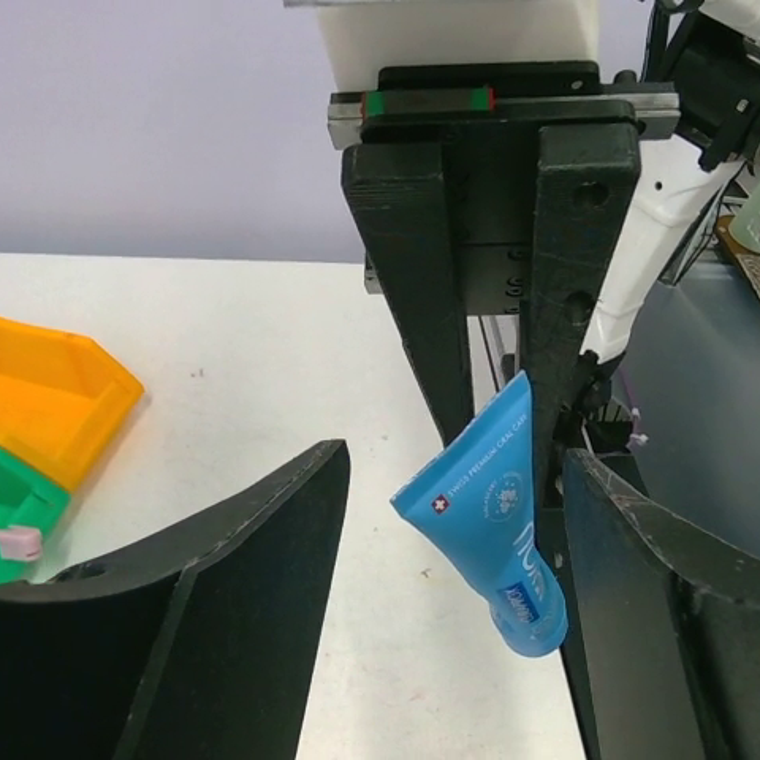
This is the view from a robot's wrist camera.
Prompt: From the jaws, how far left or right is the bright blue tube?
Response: right: 0.4 cm

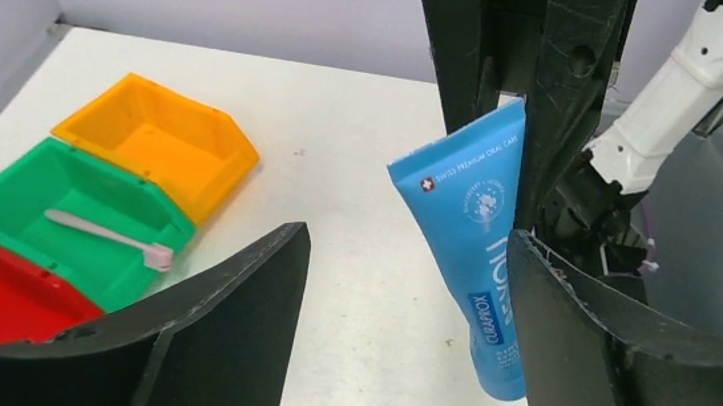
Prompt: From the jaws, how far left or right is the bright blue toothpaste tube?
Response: right: 1.5 cm

